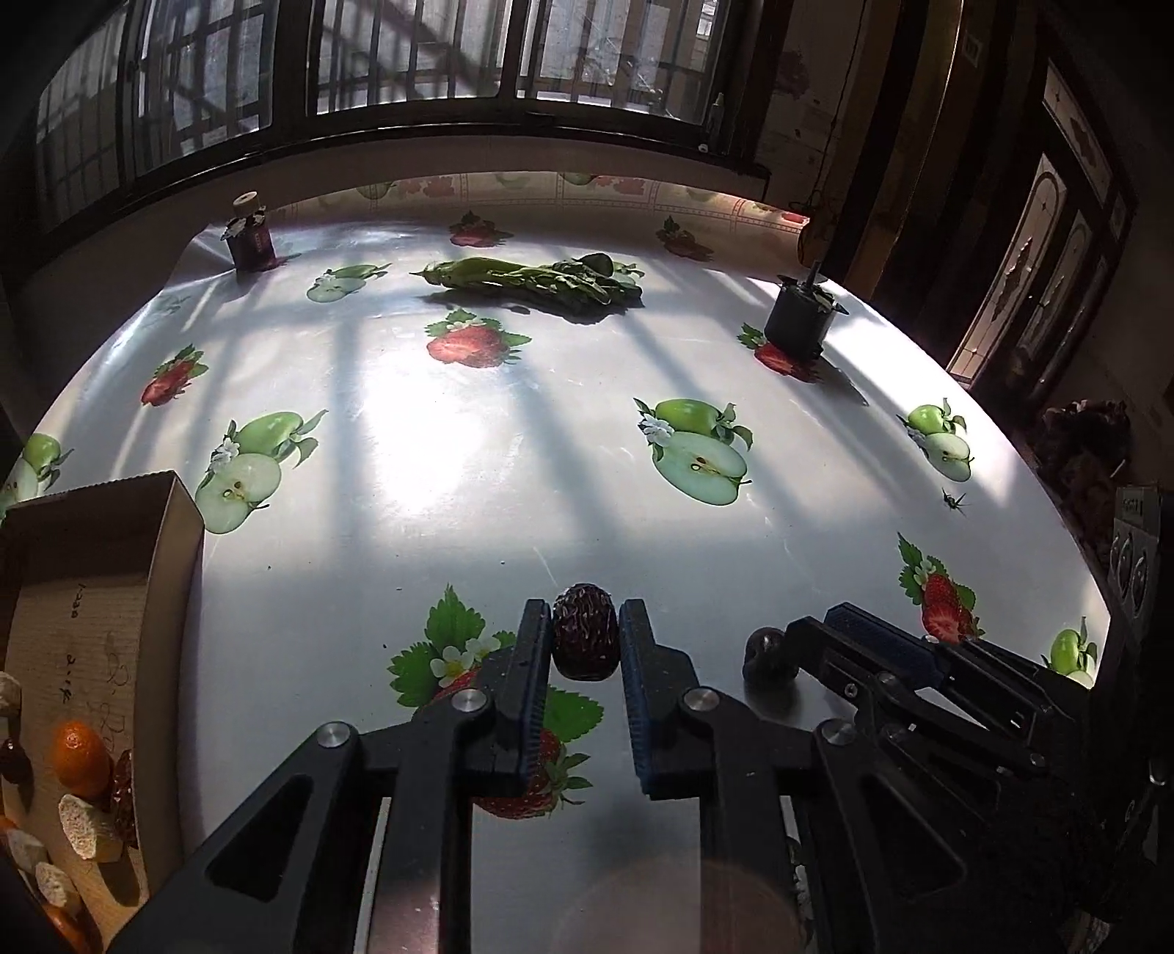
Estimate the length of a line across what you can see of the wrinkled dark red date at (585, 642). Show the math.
Actual size ≈ 2.7 cm
Edge pixels: (585, 583), (585, 681)
Size in the image = 681 - 583 = 98 px
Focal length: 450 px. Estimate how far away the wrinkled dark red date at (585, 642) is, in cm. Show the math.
Distance = focal length · actual size / size in the image = 450 · 2.7 / 98 = 12.4 cm
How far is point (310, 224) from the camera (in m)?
0.431
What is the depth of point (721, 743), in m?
0.066
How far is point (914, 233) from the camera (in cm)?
85.4
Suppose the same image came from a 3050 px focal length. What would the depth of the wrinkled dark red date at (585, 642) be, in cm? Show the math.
Distance = focal length · actual size / size in the image = 3050 · 2.7 / 98 = 84.0 cm
